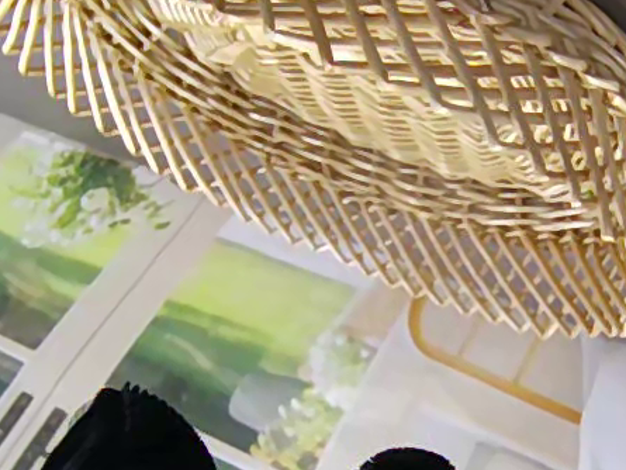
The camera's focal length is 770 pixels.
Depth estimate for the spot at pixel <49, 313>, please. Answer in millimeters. About 776 millimeters from the camera.
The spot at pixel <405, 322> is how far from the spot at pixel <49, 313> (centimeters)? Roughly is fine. It's about 35 centimeters.
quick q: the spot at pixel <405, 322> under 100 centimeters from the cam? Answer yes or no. Yes
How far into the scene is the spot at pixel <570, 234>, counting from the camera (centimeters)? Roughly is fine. I'd estimate 35 centimeters.
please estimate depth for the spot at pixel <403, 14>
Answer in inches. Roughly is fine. It's roughly 9 inches from the lens.
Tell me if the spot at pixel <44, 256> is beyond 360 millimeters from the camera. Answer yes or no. Yes
